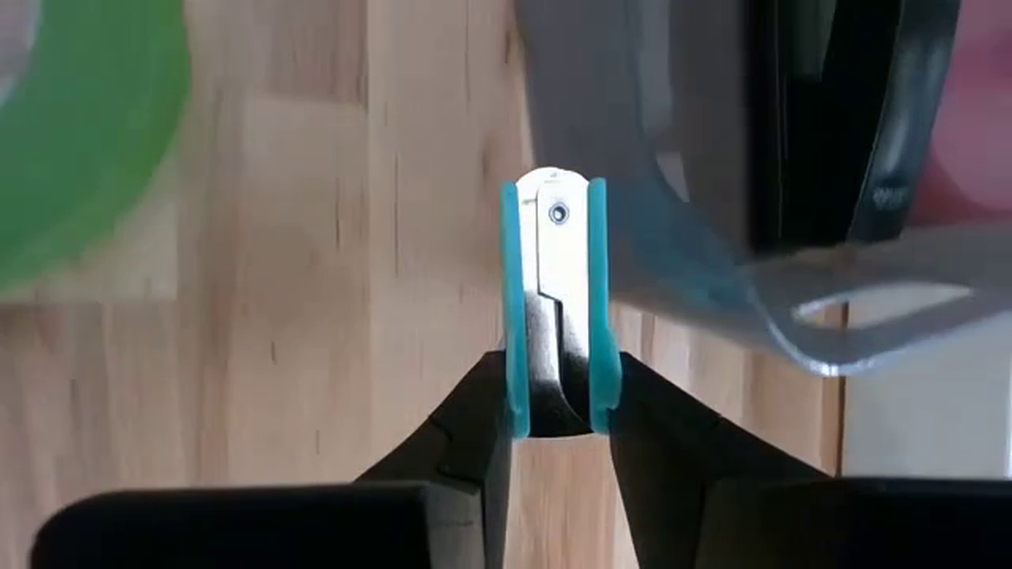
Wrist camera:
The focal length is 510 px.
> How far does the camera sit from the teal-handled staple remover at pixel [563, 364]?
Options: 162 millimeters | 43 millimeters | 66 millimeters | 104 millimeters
104 millimeters
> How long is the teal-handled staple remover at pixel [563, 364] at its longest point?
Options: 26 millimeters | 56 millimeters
56 millimeters
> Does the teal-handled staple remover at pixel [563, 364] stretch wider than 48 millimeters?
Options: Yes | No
No
